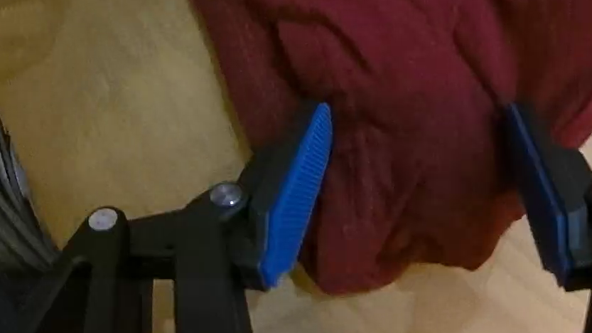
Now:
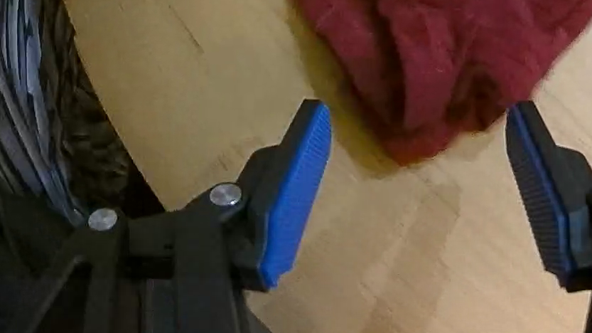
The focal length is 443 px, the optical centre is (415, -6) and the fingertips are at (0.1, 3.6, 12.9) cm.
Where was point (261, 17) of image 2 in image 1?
[191, 116]
